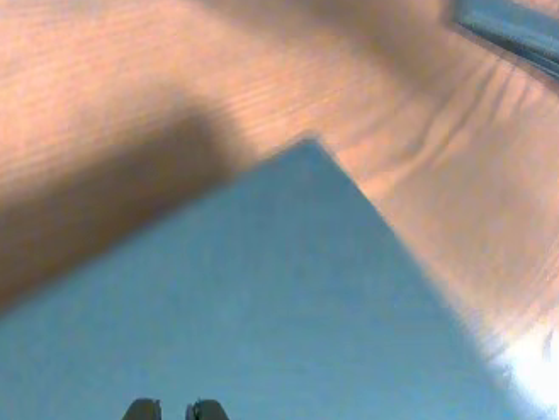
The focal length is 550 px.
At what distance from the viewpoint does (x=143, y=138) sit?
0.332m

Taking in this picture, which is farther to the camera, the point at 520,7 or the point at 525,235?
the point at 525,235

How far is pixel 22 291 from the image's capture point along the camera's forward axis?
0.267 metres

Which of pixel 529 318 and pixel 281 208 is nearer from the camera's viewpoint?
pixel 281 208

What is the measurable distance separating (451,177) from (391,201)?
0.080m

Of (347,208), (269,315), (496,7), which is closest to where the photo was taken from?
(496,7)

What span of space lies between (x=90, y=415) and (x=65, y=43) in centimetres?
21.9

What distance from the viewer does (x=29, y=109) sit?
0.291 metres

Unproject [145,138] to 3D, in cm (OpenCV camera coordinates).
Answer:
(-8.3, -4.4, 33.2)

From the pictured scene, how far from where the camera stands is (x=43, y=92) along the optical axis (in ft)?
0.979

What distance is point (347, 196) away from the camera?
0.303 meters

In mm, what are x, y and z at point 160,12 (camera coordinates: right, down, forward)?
(-79, -130, 360)

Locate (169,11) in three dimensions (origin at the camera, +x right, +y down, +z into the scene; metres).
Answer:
(-0.074, -0.132, 0.365)

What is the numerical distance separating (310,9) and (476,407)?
1.004 feet

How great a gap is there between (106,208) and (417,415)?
0.198 metres

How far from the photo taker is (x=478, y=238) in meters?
0.507

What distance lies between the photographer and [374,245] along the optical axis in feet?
1.000

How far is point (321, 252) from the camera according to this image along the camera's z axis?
28.5cm

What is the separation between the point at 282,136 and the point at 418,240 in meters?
0.144

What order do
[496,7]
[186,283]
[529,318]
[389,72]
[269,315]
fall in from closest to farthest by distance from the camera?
[496,7], [186,283], [269,315], [389,72], [529,318]

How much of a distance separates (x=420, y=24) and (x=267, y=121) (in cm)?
21.3

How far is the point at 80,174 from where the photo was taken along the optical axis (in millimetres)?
301

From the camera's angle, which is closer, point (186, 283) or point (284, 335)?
point (186, 283)
